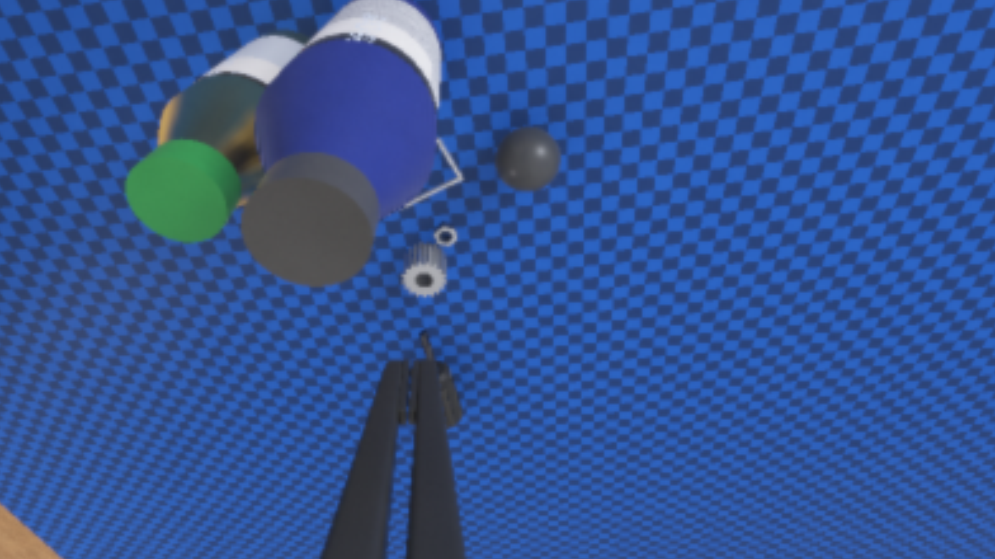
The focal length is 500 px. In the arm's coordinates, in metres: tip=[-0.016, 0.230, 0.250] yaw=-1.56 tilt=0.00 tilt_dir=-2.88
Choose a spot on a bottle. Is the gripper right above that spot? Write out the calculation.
Bottle: at (349, 123)
Spot straight below the gripper: (430, 137)
Error right in the image ≈ -0.015 m
Error up in the image ≈ 0.062 m
Image right, in the arm's axes = (cos(yaw), sin(yaw)) = (cos(-1.56), sin(-1.56)) = (0.011, -1.000)
Image up, in the arm's axes = (-sin(yaw), cos(yaw)) = (1.000, 0.011)
Move = error right × image right + error up × image up = -0.015 × (0.011, -1.000) + 0.062 × (1.000, 0.011) = (0.062, 0.016) m
Target = tip + move = (-0.016, 0.230) + (0.062, 0.016) = (0.046, 0.246) m
Length of the move = √(0.062² + 0.016²) = 0.064 m
Lined up (within 0.02 m)? 0.064 ≥ 0.02, so no
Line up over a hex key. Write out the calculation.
Hex key: at (448, 181)
Spot straight below the gripper: (430, 137)
Error right in the image ≈ 0.010 m
Error up in the image ≈ -0.027 m
Image right, in the arm's axes = (cos(yaw), sin(yaw)) = (cos(-1.56), sin(-1.56)) = (0.011, -1.000)
Image up, in the arm's axes = (-sin(yaw), cos(yaw)) = (1.000, 0.011)
Move = error right × image right + error up × image up = 0.010 × (0.011, -1.000) + (-0.027) × (1.000, 0.011) = (-0.027, -0.010) m
Target = tip + move = (-0.016, 0.230) + (-0.027, -0.010) = (-0.043, 0.220) m
Length of the move = √((-0.027)² + (-0.010)²) = 0.029 m
Already lined up (within 0.02 m)? 0.029 ≥ 0.02, so no
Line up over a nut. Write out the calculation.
Nut: at (450, 237)
Spot straight below the gripper: (430, 137)
Error right in the image ≈ 0.012 m
Error up in the image ≈ -0.065 m
Image right, in the arm's axes = (cos(yaw), sin(yaw)) = (cos(-1.56), sin(-1.56)) = (0.011, -1.000)
Image up, in the arm's axes = (-sin(yaw), cos(yaw)) = (1.000, 0.011)
Move = error right × image right + error up × image up = 0.012 × (0.011, -1.000) + (-0.065) × (1.000, 0.011) = (-0.065, -0.013) m
Target = tip + move = (-0.016, 0.230) + (-0.065, -0.013) = (-0.081, 0.217) m
Length of the move = √((-0.065)² + (-0.013)²) = 0.066 m
Already lined up (within 0.02 m)? 0.066 ≥ 0.02, so no
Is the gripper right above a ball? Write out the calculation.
Ball: at (526, 158)
Spot straight below the gripper: (430, 137)
Error right in the image ≈ 0.049 m
Error up in the image ≈ 0.002 m
Image right, in the arm's axes = (cos(yaw), sin(yaw)) = (cos(-1.56), sin(-1.56)) = (0.011, -1.000)
Image up, in the arm's axes = (-sin(yaw), cos(yaw)) = (1.000, 0.011)
Move = error right × image right + error up × image up = 0.049 × (0.011, -1.000) + 0.002 × (1.000, 0.011) = (0.003, -0.049) m
Target = tip + move = (-0.016, 0.230) + (0.003, -0.049) = (-0.013, 0.181) m
Length of the move = √(0.003² + (-0.049)²) = 0.049 m
Lined up (within 0.02 m)? 0.049 ≥ 0.02, so no
